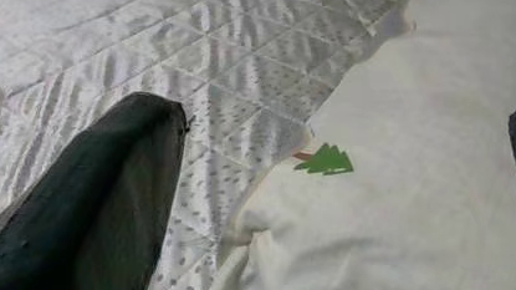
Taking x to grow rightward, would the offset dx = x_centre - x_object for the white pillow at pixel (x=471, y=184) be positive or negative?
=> Negative.
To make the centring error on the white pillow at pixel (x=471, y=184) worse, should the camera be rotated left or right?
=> Left.
